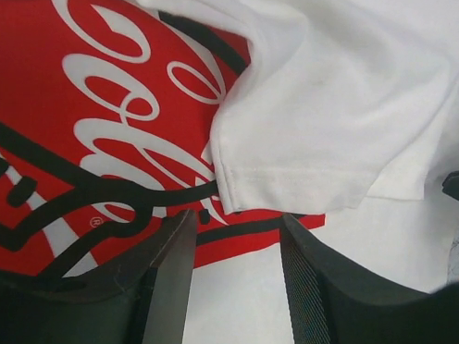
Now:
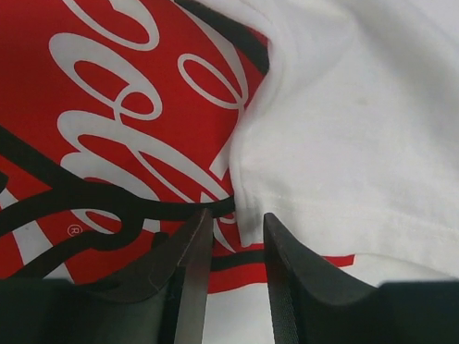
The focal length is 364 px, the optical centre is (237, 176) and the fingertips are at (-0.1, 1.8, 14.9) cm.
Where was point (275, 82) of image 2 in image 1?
[252, 76]
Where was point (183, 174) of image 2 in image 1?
[181, 163]
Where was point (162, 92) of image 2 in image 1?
[158, 95]
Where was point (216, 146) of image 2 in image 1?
[204, 137]
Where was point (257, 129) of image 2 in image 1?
[235, 119]
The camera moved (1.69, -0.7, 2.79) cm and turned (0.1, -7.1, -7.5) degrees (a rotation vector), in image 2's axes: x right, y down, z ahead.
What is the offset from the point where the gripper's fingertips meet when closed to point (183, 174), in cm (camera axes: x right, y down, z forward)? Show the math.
In image 1: (181, 163)
Lens distortion: small
Without the rotation = (181, 163) rotated by (-0.1, 7.1, 7.5) degrees = (229, 160)
Parallax in x = 229 - 183 = 46 px
Pixels from centre = 229 - 237 = -8 px
Depth = (focal length * move right - pixels from centre * move ahead) / parallax = (364 * 1.69 - (-8) * 2.79) / 46 = (615.16 - (-22.32)) / 46 = 637.48 / 46 = 13.9 cm
Right of the camera = (x - centre x) * depth / focal length = (183 - 237) * 13.9 / 364 = -2.1 cm
Down from the camera = (y - centre y) * depth / focal length = (174 - 176) * 13.9 / 364 = -0.1 cm
From the fingertips = (right, down, depth) - fingertips = (-2.1, -0.1, 13.9) - (-0.1, 1.8, 14.9) = (-2.0, -1.9, -1.0) cm
Between the fingers? no
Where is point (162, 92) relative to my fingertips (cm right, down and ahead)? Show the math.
In image 1: (158, 95)
Lens distortion: small
Without the rotation = (158, 95) rotated by (-0.1, 7.1, 7.5) degrees = (215, 91)
Parallax in x = 215 - 162 = 53 px
Pixels from centre = 215 - 237 = -22 px
Depth = (focal length * move right - pixels from centre * move ahead) / parallax = (364 * 1.69 - (-22) * 2.79) / 53 = (615.16 - (-61.38)) / 53 = 676.54 / 53 = 12.8 cm
Right of the camera = (x - centre x) * depth / focal length = (162 - 237) * 12.8 / 364 = -2.6 cm
Down from the camera = (y - centre y) * depth / focal length = (92 - 176) * 12.8 / 364 = -3.0 cm
From the fingertips = (right, down, depth) - fingertips = (-2.6, -3.0, 12.8) - (-0.1, 1.8, 14.9) = (-2.5, -4.8, -2.1) cm
Between the fingers? no
